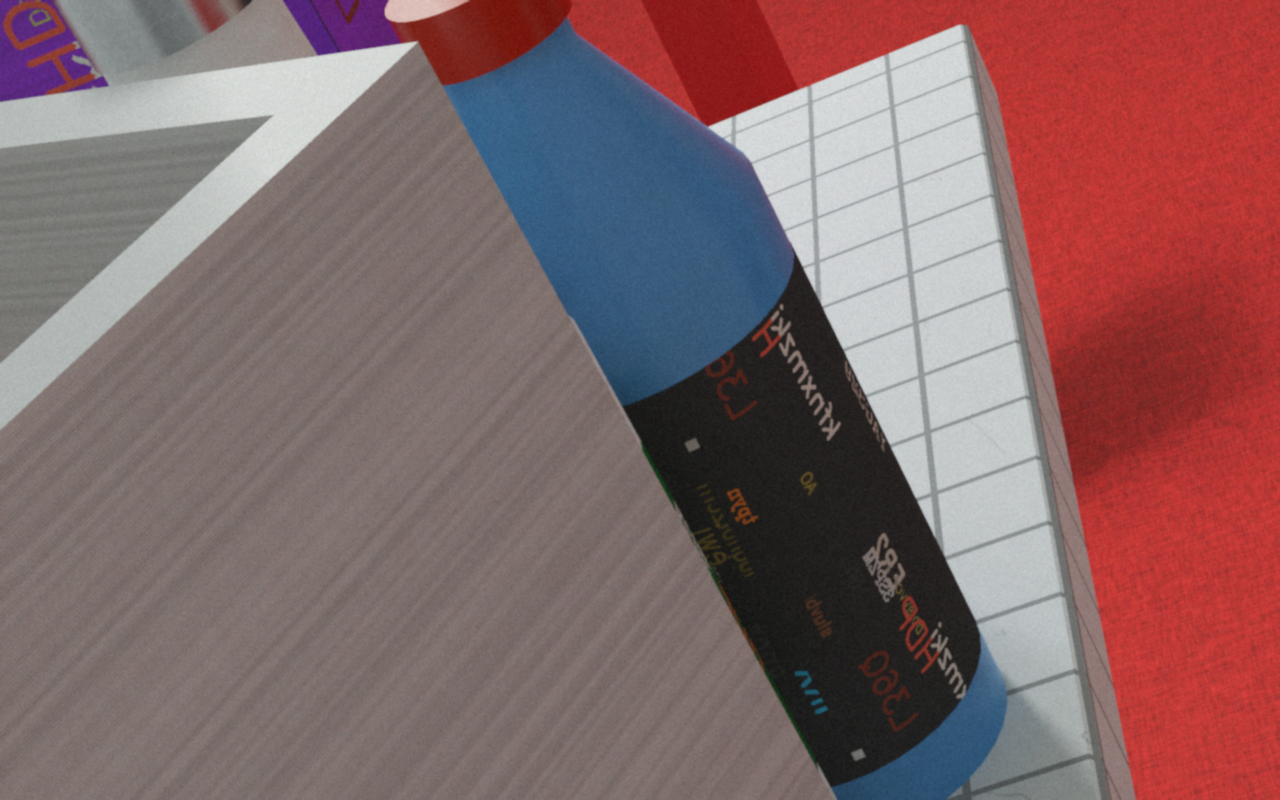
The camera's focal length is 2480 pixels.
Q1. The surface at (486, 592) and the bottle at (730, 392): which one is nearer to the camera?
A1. the surface at (486, 592)

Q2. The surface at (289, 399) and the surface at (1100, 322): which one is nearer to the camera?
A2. the surface at (289, 399)

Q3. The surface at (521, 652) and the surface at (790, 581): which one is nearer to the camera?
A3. the surface at (521, 652)

